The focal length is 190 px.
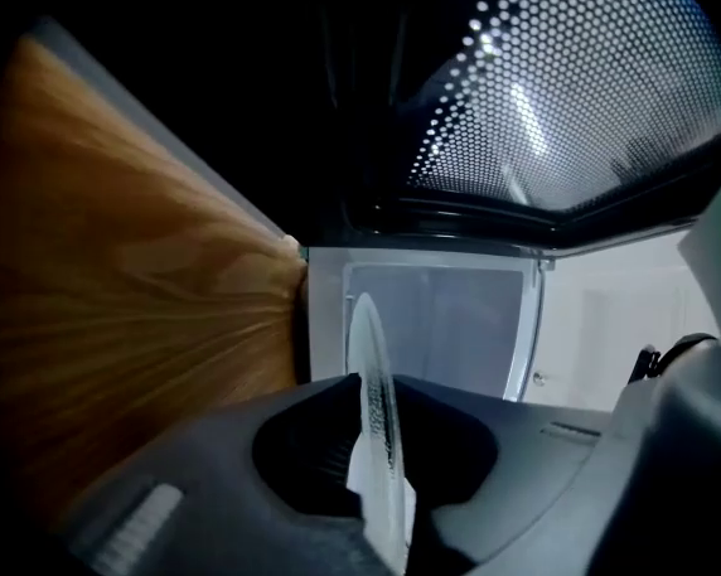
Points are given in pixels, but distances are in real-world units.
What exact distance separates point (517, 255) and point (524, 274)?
2.9cm

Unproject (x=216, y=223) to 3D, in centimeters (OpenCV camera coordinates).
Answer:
(-6.1, -2.6, 6.7)

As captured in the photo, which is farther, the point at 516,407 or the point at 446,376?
the point at 446,376

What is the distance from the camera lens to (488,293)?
0.157 metres

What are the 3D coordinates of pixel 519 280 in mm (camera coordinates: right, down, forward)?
(157, -7, 153)

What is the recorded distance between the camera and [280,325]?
13.6 centimetres

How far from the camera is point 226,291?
0.253 ft

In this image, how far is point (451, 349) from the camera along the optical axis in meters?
0.170

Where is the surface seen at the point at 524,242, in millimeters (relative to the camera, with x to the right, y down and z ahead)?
(113, -31, 103)

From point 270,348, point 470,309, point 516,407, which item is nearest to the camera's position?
point 516,407

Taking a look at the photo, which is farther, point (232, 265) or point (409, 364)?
point (409, 364)

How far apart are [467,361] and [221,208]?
0.225m

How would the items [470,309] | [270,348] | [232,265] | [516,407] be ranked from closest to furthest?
1. [516,407]
2. [232,265]
3. [270,348]
4. [470,309]

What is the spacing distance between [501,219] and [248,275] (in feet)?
0.500

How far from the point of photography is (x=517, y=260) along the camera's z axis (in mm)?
147

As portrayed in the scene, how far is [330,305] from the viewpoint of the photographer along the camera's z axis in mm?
146

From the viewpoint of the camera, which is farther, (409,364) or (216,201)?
(409,364)

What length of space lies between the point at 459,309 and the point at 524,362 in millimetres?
107

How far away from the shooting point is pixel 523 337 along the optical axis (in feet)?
0.517

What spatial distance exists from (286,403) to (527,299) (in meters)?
0.218

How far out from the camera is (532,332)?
155mm

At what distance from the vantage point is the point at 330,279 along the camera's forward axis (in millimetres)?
144

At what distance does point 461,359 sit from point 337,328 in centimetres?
13.0
